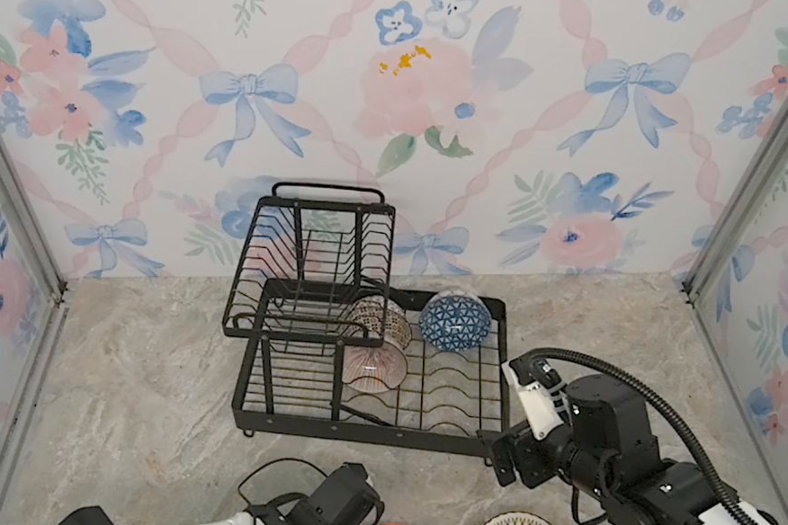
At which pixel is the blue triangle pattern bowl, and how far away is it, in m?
(452, 321), 1.133 m
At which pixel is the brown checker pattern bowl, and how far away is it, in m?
(397, 326), 1.112 m
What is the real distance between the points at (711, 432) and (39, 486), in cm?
101.5
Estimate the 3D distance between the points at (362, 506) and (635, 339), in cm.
68.2
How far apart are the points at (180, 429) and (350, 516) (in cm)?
41.3
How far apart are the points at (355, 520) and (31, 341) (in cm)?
76.9
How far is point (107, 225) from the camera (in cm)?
117.0
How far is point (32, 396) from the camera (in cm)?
109.3
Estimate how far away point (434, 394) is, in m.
1.066
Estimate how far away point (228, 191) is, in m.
1.116
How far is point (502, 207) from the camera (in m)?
1.151
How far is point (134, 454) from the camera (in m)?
1.007
